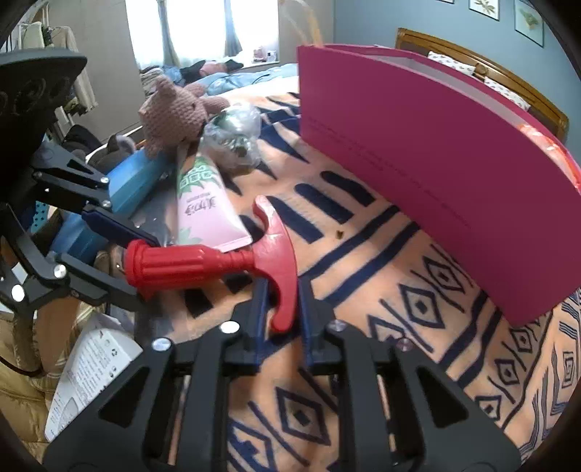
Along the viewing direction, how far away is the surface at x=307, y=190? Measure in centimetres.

Approximately 18.1 centimetres

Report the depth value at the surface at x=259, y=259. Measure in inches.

Approximately 4.9 inches

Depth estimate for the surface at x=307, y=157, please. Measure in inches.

Approximately 8.3 inches

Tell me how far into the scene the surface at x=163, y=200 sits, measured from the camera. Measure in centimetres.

Approximately 18.2 centimetres

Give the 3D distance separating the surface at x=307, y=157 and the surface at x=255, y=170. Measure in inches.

Approximately 2.1 inches

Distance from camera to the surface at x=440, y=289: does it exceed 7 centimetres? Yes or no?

Yes

